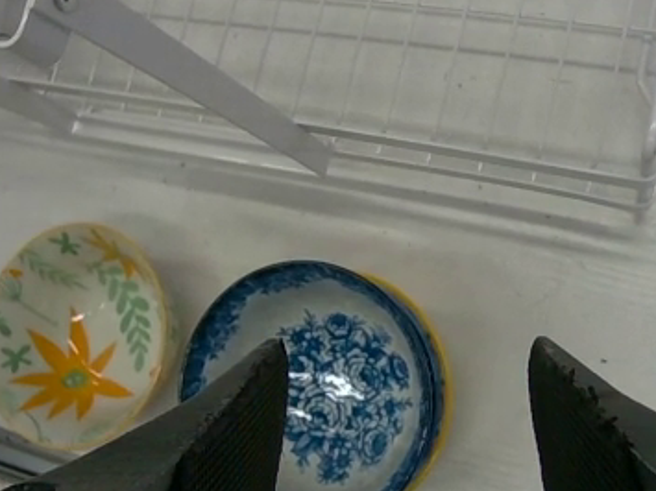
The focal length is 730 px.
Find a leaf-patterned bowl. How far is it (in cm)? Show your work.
Location: (78, 349)
Edges: (5, 268), (143, 405)
Size in the image = √((143 - 5)² + (405 - 268)²) = 194 px
Actual size ≈ 10.8 cm
Depth = focal length × actual size / size in the image = 730 × 10.8 / 194 = 40.6 cm
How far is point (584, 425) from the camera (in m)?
0.100
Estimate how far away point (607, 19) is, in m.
0.386
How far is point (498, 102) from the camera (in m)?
0.395
